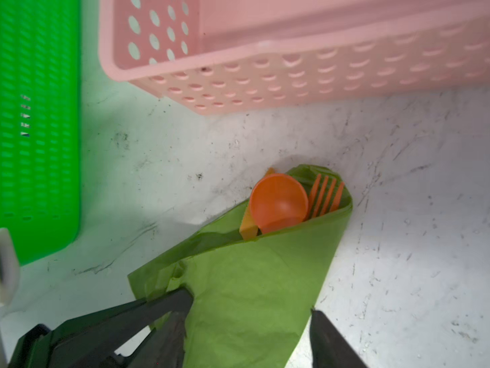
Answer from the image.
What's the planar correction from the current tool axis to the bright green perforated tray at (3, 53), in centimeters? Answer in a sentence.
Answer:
In the gripper's frame, pointing the fingers straight at the bright green perforated tray at (3, 53) calls for a shift of 18.2 centimeters to the left and 10.0 centimeters up.
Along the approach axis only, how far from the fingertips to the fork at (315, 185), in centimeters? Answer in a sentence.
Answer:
Counting only the direction the gripper points, the fork at (315, 185) is ahead of the jaw tips by 7.7 centimeters.
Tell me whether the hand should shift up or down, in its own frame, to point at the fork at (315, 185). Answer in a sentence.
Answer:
To aim directly at the fork at (315, 185), the end effector must shift, in its own frame, up.
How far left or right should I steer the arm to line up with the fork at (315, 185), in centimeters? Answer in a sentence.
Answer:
The left-right offset of the fork at (315, 185) with respect to the end effector is 5.0 centimeters to the right.
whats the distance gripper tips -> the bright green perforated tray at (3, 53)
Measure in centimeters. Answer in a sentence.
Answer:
Measured at the fingertips, my distance to the bright green perforated tray at (3, 53) is 25.0 centimeters.
